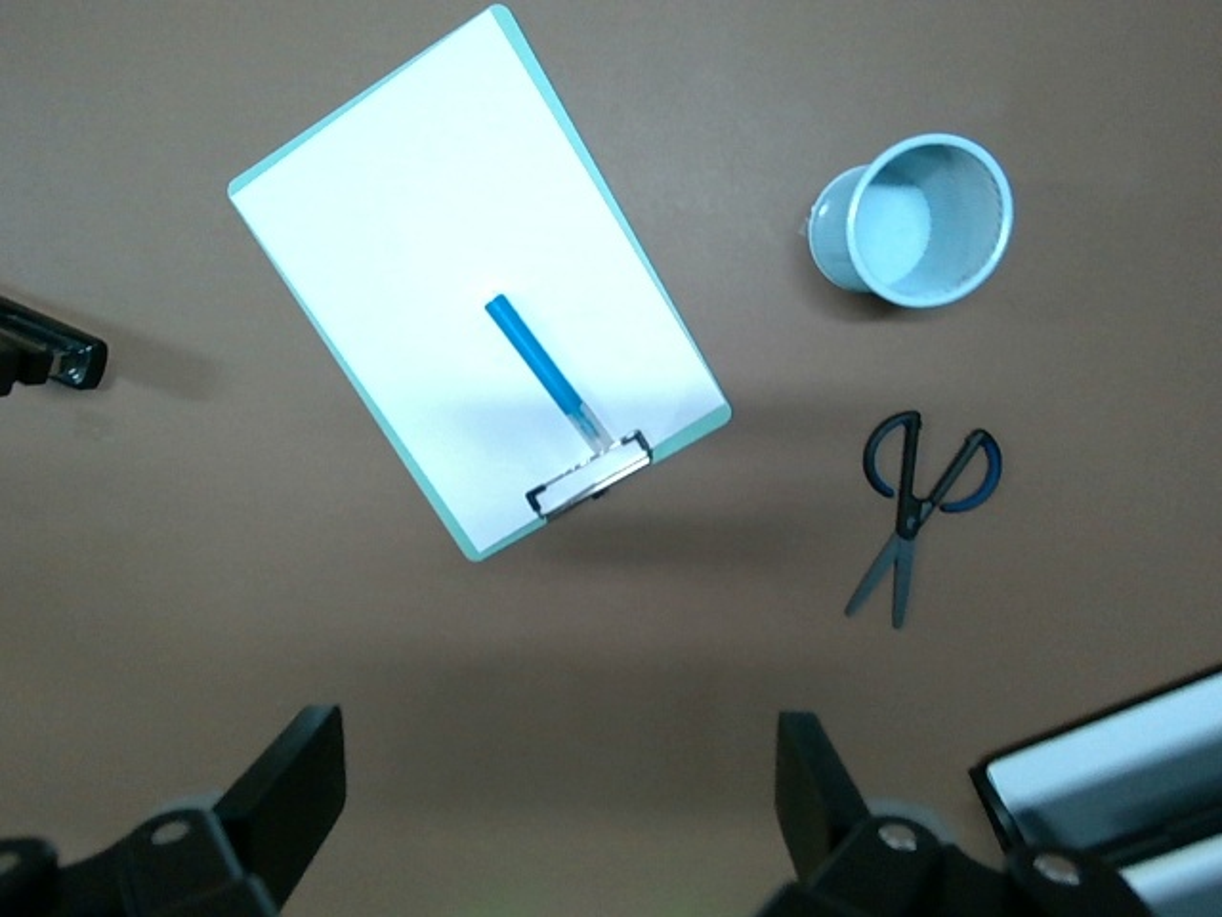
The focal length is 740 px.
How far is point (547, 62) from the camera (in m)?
0.472
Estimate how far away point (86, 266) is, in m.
0.506
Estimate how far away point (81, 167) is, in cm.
49.1
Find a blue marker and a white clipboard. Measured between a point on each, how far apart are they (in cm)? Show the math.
Blue marker: at (545, 373), depth ~ 50.1 cm
White clipboard: at (382, 230), depth ~ 49.6 cm
Difference across the image ~ 14.6 cm
Depth difference = 50.1 - 49.6 = 0.5 cm
Straight-line distance = sqrt(difference across the image**2 + depth difference**2) = sqrt(14.6**2 + 0.5**2) = 14.6 cm
